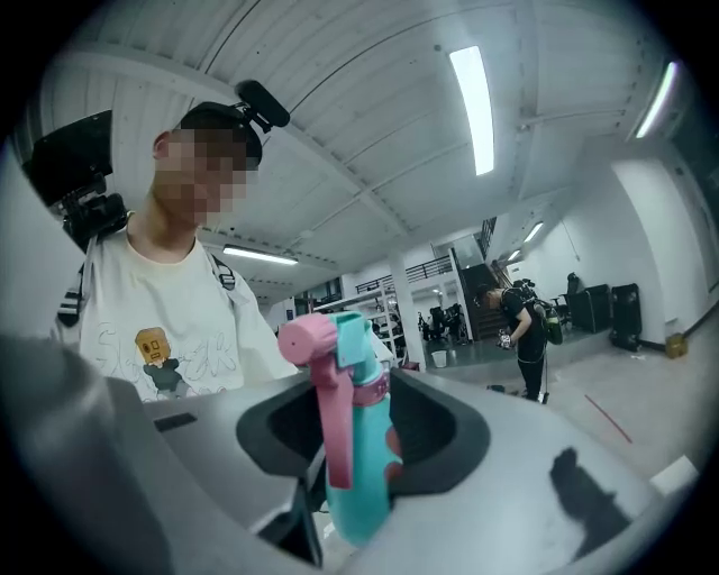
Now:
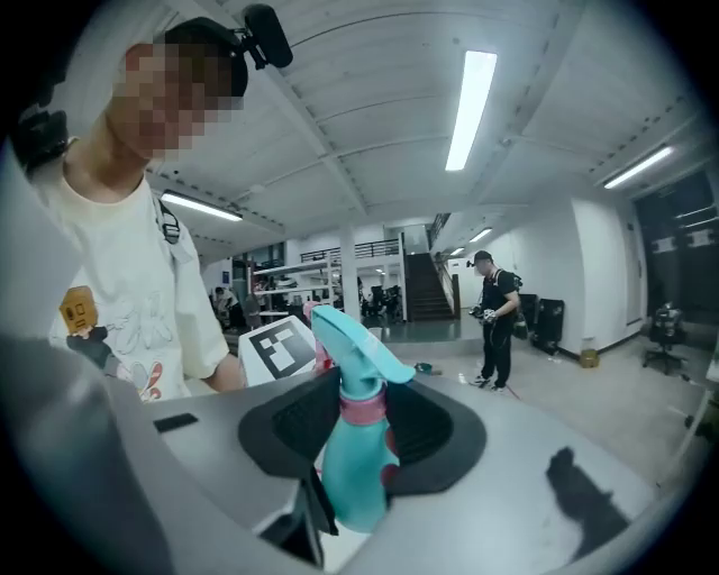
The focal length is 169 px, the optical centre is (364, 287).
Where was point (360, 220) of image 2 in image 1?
[406, 244]
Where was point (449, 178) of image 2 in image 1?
[483, 181]
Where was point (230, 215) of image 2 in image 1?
[287, 259]
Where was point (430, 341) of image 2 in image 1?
[500, 360]
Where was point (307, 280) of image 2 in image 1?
[364, 310]
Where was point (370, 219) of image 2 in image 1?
[415, 241]
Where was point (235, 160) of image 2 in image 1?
[282, 212]
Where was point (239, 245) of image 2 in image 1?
[299, 285]
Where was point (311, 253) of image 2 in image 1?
[365, 284]
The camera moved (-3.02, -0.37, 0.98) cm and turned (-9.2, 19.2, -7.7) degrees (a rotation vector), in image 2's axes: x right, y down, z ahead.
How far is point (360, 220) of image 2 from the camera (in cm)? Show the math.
In image 1: (406, 244)
Lens distortion: small
Corrected for the turn = (406, 244) rotated by (9.2, -19.2, 7.7) degrees = (357, 218)
Parallax in x = 357 - 360 = -3 px, too small to triangulate
Depth ≈ 309.4 cm
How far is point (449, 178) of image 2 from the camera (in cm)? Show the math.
In image 1: (483, 181)
Lens distortion: too large to triangulate
Depth ≈ 216.7 cm
